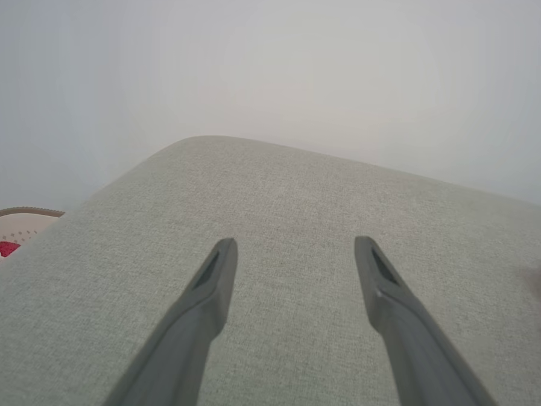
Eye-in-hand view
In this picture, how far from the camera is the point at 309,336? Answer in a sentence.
I'd estimate 20.6 centimeters.
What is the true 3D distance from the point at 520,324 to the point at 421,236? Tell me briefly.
About 10.6 centimeters.
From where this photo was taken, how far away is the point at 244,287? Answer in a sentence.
The camera is 23.8 centimeters from the point at 244,287.
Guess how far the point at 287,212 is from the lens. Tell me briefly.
31.6 centimeters or so.
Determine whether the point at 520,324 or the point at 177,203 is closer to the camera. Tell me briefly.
Closer: the point at 520,324
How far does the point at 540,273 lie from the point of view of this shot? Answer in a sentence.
The depth is 24.4 centimeters.
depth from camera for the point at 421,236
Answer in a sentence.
It's roughly 28.3 centimeters from the lens.
